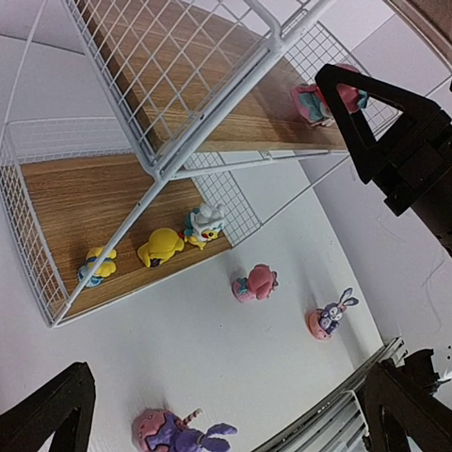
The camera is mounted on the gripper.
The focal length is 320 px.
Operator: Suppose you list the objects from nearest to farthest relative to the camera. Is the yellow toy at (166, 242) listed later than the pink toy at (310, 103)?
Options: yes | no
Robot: yes
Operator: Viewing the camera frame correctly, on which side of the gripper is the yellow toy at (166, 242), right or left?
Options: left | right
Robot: left
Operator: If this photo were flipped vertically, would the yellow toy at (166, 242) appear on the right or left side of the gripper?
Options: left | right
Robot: left
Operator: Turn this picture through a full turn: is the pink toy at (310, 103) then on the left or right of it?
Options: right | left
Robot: right
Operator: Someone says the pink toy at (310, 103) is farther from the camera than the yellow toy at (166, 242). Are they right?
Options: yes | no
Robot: no
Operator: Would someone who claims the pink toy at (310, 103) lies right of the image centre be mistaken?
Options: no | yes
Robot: no
